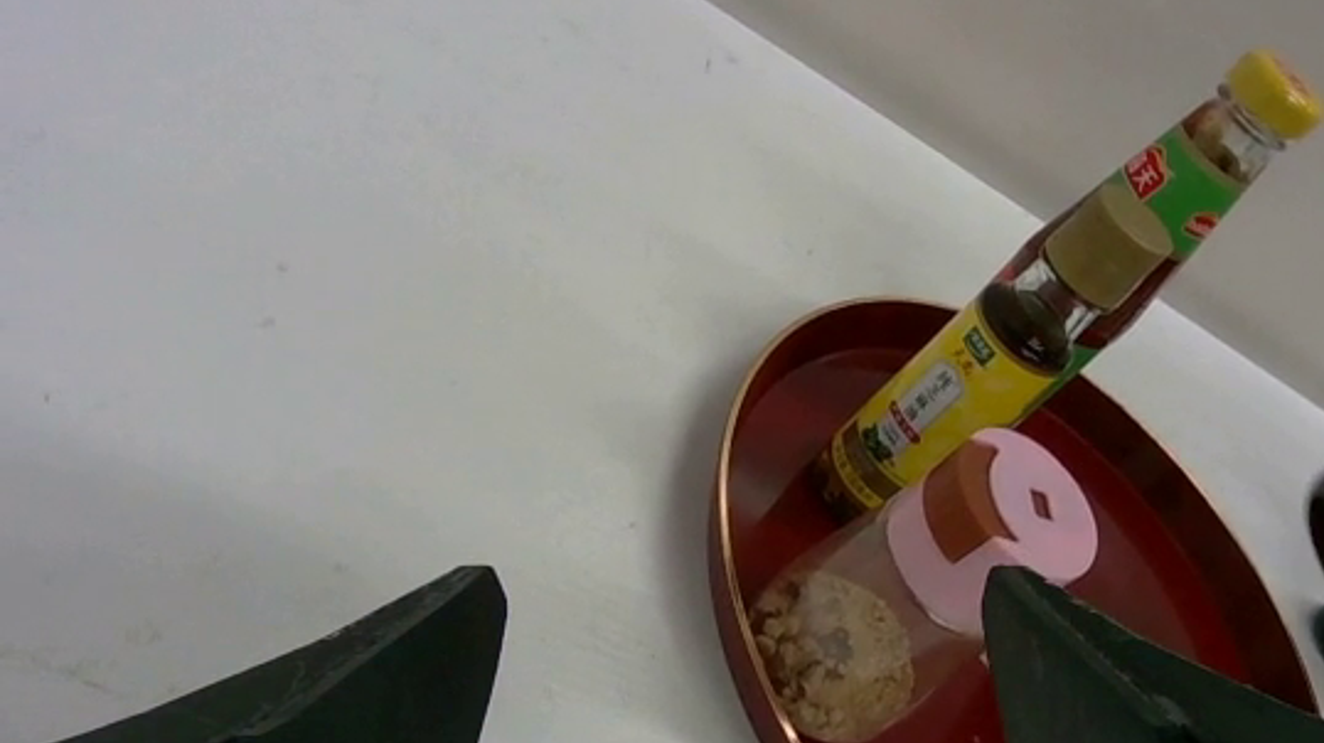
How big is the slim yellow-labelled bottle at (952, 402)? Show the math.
Actual span ≈ 14.9 cm
Edges: (837, 513), (1151, 211)
Apparent span = √((1151 - 837)² + (513 - 211)²) = 436 px
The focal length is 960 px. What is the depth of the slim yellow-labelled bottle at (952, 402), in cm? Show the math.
Distance from the camera = focal length · actual span / apparent span = 960 · 14.9 / 436 = 32.8 cm
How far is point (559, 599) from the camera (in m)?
0.294
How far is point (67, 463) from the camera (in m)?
0.244
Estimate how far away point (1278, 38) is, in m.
0.545
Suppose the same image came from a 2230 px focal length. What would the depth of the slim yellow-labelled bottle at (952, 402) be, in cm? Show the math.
Distance from the camera = focal length · actual span / apparent span = 2230 · 14.9 / 436 = 76.2 cm
